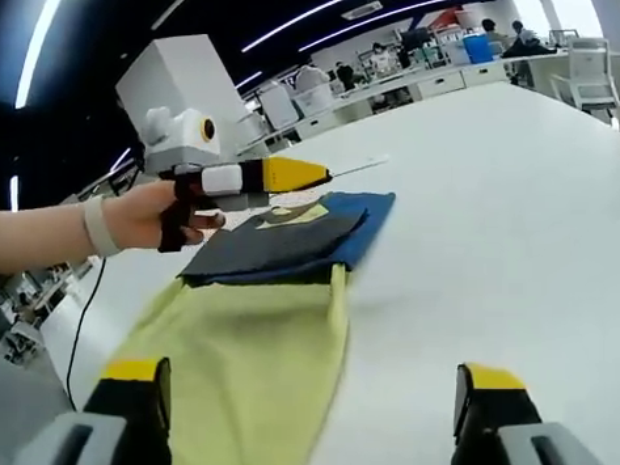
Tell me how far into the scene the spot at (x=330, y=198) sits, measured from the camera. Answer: 0.410 meters
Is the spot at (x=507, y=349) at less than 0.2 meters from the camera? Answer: Yes
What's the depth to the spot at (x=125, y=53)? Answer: 2.201 meters
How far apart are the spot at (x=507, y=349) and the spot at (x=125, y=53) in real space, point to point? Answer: 3.815 meters
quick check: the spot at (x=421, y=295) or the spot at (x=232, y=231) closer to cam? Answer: The spot at (x=421, y=295)
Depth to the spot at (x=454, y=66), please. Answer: 2.031 meters
